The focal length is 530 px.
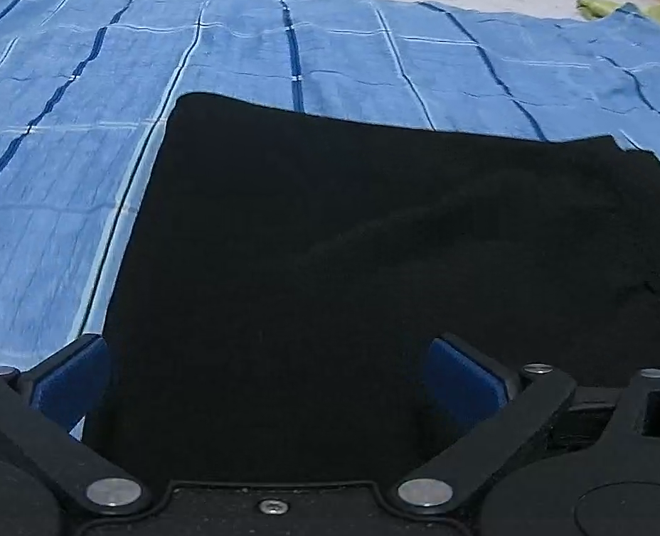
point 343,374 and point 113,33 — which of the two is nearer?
point 343,374

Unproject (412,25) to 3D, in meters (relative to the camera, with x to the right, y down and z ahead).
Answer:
(0.097, -0.268, 0.547)

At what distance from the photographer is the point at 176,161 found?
0.273m

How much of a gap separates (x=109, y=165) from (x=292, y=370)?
0.669 feet

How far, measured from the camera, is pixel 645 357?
0.197 m

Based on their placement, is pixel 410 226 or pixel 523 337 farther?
pixel 410 226

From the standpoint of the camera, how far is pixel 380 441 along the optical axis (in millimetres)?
166

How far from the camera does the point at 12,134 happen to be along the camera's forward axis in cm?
33.7

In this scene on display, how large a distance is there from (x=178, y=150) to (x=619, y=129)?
394mm

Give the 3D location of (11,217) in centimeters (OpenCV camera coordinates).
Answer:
(-18.2, -2.5, 26.4)

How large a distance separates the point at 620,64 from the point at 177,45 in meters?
0.527

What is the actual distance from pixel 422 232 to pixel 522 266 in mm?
53

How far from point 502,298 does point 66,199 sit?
242mm

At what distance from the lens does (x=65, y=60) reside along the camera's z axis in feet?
1.458

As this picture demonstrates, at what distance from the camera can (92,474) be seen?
0.207ft

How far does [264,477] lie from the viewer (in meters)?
0.157

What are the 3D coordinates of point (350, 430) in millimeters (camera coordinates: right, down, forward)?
(8, 53, 169)

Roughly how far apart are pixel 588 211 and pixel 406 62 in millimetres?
272

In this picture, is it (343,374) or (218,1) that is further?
(218,1)

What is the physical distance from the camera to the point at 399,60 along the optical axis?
0.482 meters

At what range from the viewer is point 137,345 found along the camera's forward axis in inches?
7.51

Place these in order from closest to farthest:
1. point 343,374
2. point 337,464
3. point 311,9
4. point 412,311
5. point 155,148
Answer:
point 337,464 → point 343,374 → point 412,311 → point 155,148 → point 311,9

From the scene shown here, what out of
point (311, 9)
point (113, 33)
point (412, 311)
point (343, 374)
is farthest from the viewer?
point (311, 9)
